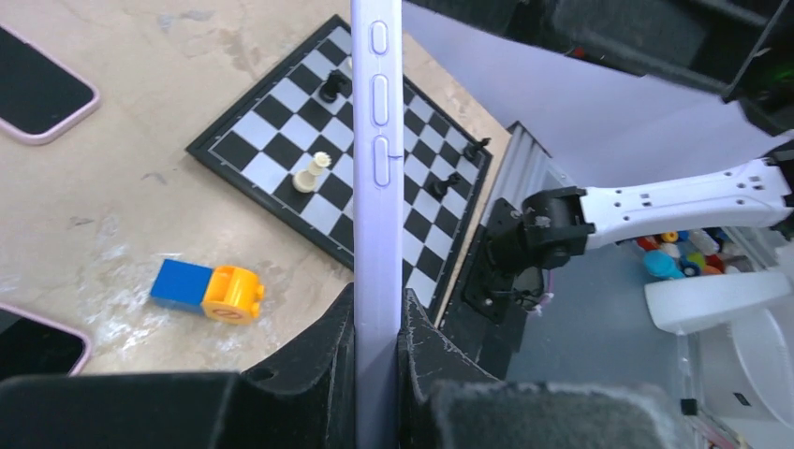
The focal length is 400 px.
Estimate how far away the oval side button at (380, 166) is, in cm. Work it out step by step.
Actual span ≈ 1.2 cm
Edges: (379, 136), (382, 186)
Apparent span = √((382 - 379)² + (186 - 136)²) = 50 px
Distance from the camera = focal length × actual span / apparent span = 400 × 1.2 / 50 = 9.6 cm
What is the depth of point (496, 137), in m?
0.71
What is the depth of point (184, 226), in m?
0.37
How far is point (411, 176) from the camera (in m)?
0.53
